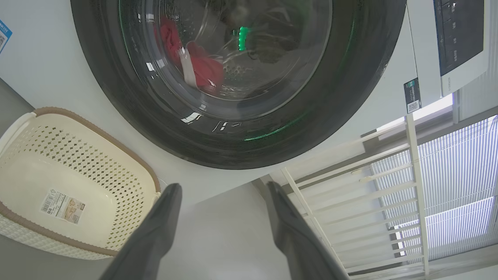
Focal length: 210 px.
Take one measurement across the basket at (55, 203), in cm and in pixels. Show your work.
True size ~ 24.6 cm
Opposite edges: (30, 245), (102, 130)
Size in pixels = sqrt((102 - 30)**2 + (245 - 130)**2) = 136 px
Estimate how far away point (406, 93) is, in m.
0.387
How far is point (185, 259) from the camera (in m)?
0.725
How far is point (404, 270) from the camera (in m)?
2.345
